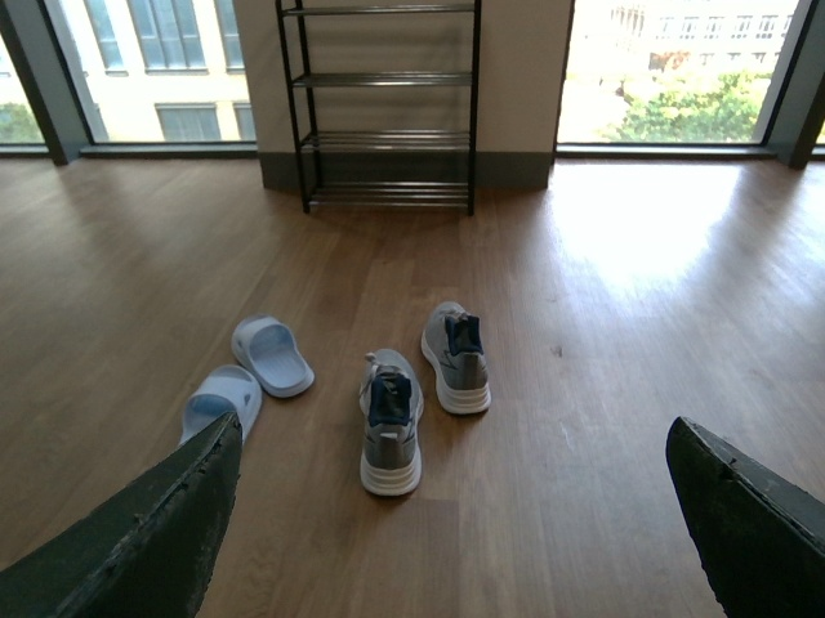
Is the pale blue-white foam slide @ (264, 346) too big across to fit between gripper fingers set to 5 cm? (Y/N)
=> Y
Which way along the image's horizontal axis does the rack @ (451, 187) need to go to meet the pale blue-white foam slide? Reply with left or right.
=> left
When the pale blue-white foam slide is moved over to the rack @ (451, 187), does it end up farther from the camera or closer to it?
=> farther
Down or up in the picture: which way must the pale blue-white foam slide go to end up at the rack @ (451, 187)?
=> up
